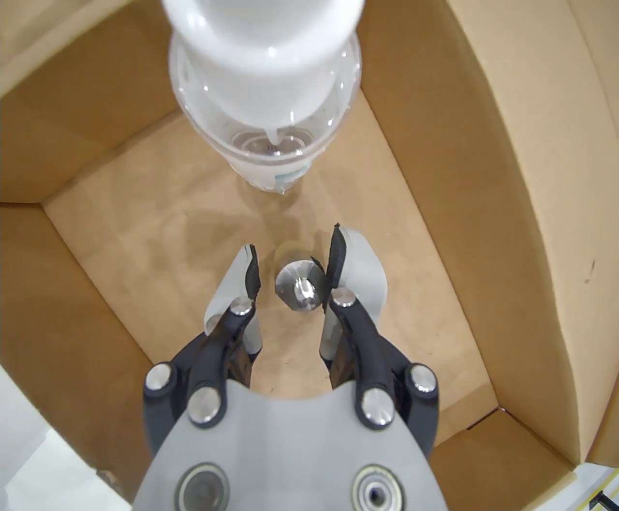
- lens-to-pixel <44, 170> distance: 11.0 centimetres
- lens-to-box walls located at <484, 192> distance: 10.3 centimetres
- lens-to-pixel <274, 395> distance: 16.3 centimetres
- lens-to-pixel <55, 388> distance: 9.5 centimetres
